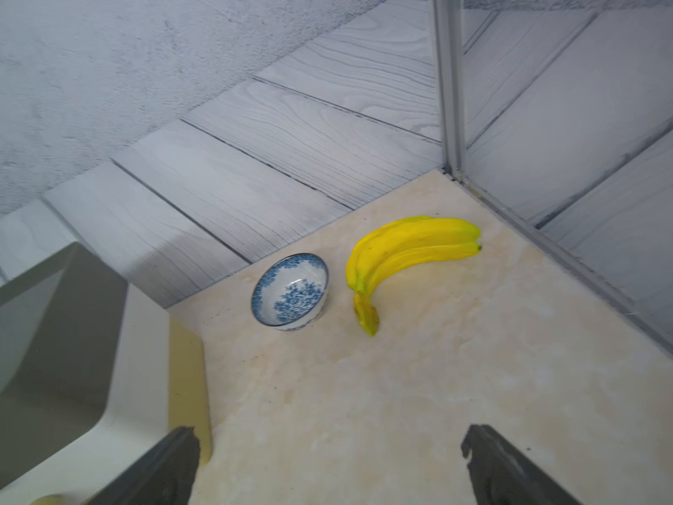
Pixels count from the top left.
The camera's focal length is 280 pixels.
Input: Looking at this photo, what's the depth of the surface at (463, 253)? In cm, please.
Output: 38.0
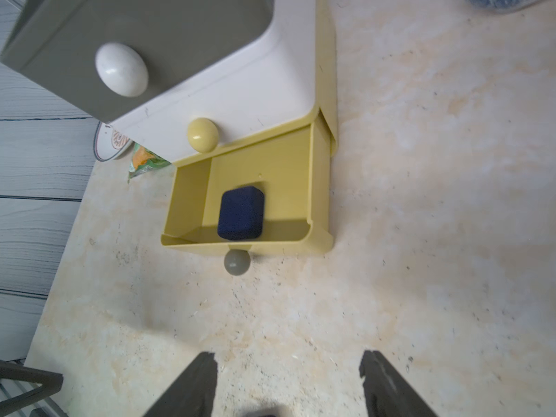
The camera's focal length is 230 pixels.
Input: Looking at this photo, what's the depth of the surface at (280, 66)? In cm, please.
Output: 17.7
